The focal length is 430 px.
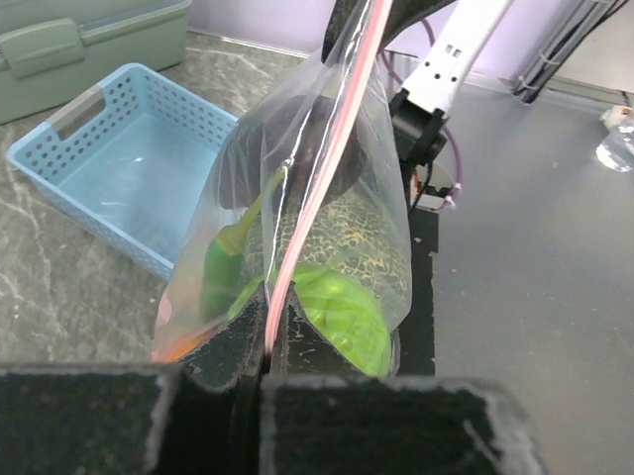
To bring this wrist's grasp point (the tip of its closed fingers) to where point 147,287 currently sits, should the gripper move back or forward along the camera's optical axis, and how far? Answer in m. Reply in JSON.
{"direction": "forward", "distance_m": 0.347}

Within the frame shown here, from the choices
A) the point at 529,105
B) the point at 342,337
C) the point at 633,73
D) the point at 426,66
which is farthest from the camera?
the point at 633,73

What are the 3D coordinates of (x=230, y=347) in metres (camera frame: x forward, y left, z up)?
(0.087, 0.018, -0.023)

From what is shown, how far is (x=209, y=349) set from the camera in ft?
0.28

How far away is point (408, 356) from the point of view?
510 mm

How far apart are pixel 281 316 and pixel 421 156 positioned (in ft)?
1.50

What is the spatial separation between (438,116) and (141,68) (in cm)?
38.6

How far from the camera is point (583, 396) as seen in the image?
532mm

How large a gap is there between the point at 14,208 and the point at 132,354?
9.76 inches

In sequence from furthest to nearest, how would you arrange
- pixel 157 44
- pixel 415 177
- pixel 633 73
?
pixel 633 73, pixel 157 44, pixel 415 177

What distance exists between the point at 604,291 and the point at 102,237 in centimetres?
67.6

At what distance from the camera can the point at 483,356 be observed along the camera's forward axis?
0.53 m

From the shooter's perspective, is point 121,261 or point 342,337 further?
point 121,261

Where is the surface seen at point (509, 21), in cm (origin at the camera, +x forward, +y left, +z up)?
(72.7, -32.1, 36.1)

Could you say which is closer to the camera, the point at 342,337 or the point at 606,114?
the point at 342,337

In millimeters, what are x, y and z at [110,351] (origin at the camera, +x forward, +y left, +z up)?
(454, 226, -125)

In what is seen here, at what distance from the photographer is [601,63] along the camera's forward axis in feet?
2.84

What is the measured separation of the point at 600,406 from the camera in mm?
530

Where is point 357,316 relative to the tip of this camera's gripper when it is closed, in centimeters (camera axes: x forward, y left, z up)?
(2.4, -2.9, -1.3)

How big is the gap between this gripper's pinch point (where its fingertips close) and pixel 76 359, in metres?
0.40

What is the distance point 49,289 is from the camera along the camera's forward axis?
0.47m

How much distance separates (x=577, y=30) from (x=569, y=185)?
0.24 meters

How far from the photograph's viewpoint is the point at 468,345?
21.00 inches

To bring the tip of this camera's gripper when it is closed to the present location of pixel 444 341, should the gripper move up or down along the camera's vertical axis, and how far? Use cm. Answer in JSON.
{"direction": "down", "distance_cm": 10.9}

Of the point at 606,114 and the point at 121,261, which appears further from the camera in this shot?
the point at 606,114

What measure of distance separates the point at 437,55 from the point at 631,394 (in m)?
0.48

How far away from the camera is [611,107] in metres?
0.83
